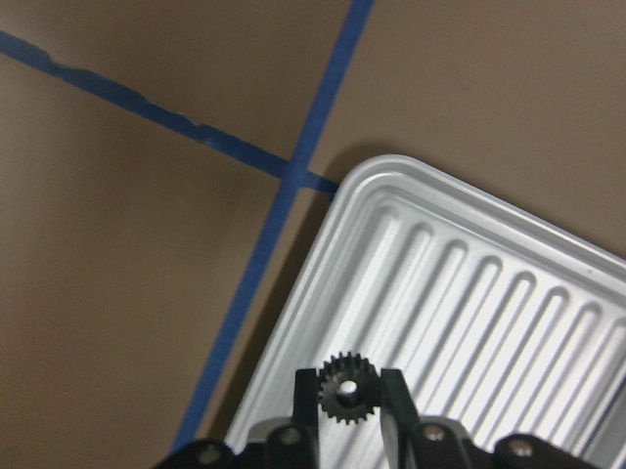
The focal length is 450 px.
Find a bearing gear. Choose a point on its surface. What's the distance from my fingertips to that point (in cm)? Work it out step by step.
Where the fingertips would meet: pixel (348, 398), depth ~ 16.0 cm
Bearing gear: pixel (348, 395), depth ~ 15.6 cm
Forward = object depth - fingertip depth = 15.6 - 16.0 = -0.4 cm
Right of the fingertips ~ 0.0 cm
Down from the fingertips ~ -0.2 cm
Straight-line distance = sqrt(forward**2 + right**2 + down**2) = sqrt((-0.4)**2 + 0.0**2 + (-0.2)**2) = 0.4 cm
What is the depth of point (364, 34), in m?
0.221
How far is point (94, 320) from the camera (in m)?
0.242
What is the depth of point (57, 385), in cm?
24.8
